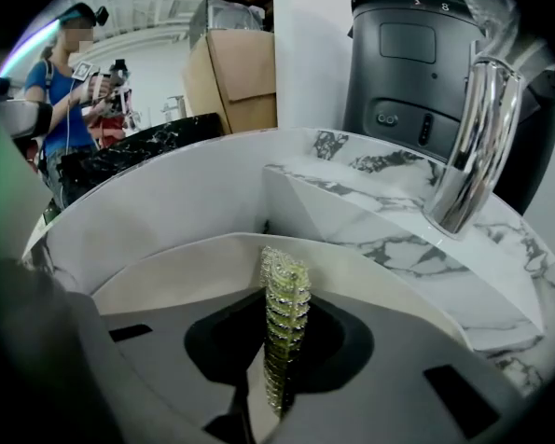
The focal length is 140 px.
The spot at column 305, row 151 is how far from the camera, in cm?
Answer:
20.4 cm, roughly.
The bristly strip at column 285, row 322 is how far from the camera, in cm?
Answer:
7.4 cm, roughly.
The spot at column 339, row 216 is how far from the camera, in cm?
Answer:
12.4 cm, roughly.
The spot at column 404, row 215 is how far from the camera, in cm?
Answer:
9.3 cm, roughly.
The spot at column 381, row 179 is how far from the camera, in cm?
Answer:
13.7 cm, roughly.
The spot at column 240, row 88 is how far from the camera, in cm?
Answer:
36.3 cm, roughly.
